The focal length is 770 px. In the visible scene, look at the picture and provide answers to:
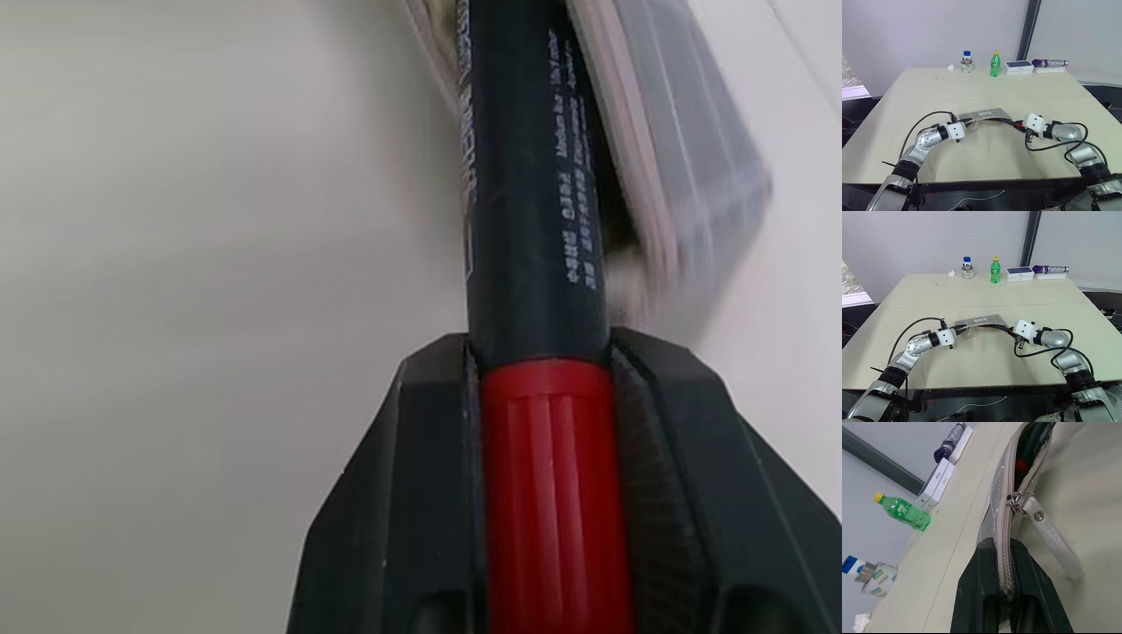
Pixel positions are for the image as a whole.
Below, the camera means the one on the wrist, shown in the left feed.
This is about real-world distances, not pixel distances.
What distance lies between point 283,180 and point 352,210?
1.4cm

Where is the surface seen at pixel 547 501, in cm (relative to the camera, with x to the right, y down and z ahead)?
(1.3, 1.8, 7.6)

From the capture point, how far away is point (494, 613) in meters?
0.075

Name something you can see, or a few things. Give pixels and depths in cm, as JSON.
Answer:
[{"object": "red marker", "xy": [516, 141], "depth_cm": 10.1}]

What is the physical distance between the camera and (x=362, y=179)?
16.0 centimetres

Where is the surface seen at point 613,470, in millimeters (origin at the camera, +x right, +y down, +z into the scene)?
(20, 16, 80)

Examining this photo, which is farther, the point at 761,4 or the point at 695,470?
the point at 761,4

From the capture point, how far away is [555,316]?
0.088 m

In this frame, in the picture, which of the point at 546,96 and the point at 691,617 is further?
the point at 546,96

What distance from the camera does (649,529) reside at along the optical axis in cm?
7.0

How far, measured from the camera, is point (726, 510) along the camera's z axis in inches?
2.45

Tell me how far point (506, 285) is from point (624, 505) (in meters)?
0.029

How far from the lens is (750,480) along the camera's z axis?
6.5cm

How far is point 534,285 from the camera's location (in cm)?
9.1

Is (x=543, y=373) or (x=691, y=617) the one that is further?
(x=543, y=373)

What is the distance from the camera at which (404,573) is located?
6.1cm

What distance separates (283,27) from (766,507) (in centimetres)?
14.2
